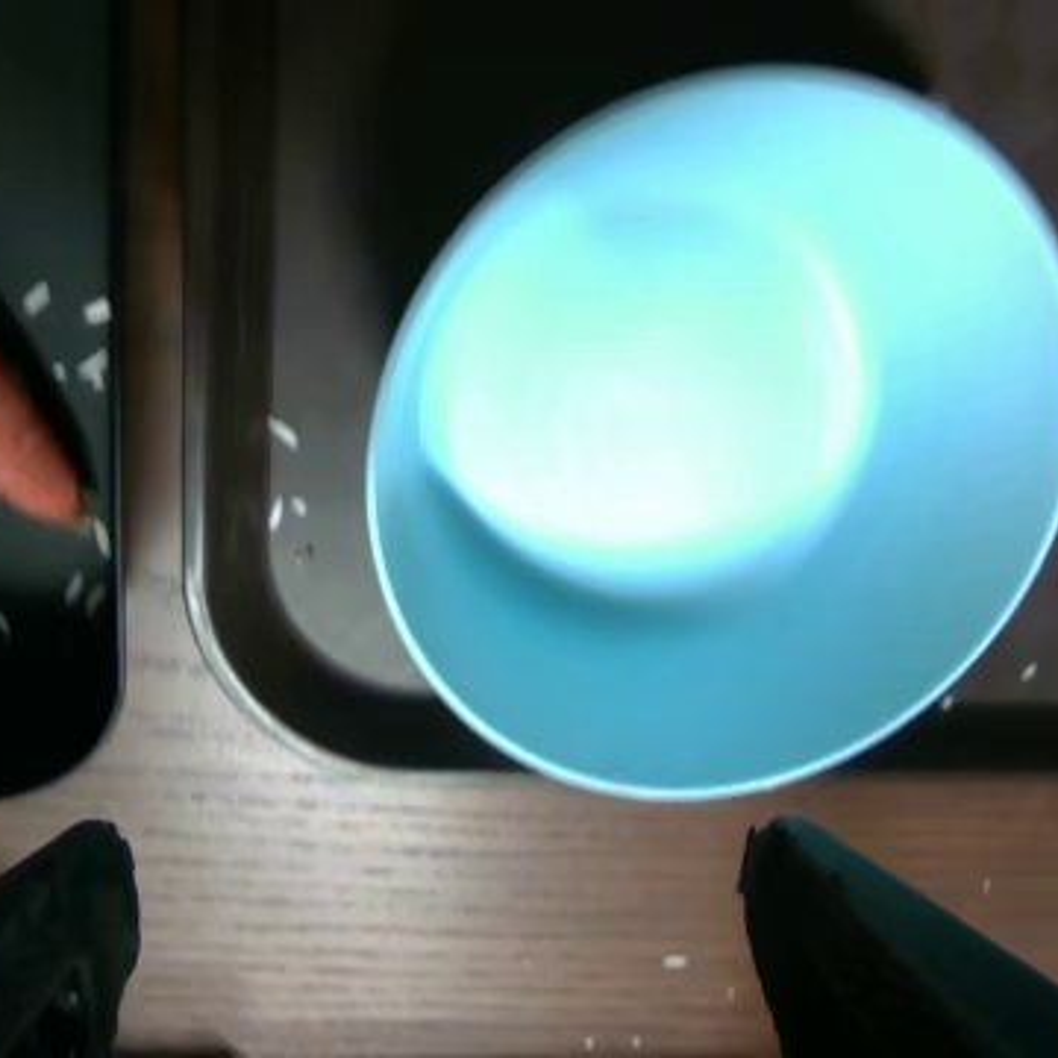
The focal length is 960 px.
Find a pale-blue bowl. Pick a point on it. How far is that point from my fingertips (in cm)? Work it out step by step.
Where the fingertips would meet: pixel (423, 869), depth: about 9.5 cm
Pale-blue bowl: pixel (692, 695), depth: about 19.1 cm
Forward = object depth - fingertip depth = 19.1 - 9.5 = 9.6 cm
Right of the fingertips: about 5.3 cm
Down from the fingertips: about -0.1 cm
Distance = sqrt(forward^2 + right^2 + down^2) = sqrt(9.6^2 + 5.3^2 + (-0.1)^2) = 11.0 cm
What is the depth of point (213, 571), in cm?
19.0
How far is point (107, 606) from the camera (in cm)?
19.5
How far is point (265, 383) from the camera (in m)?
0.185
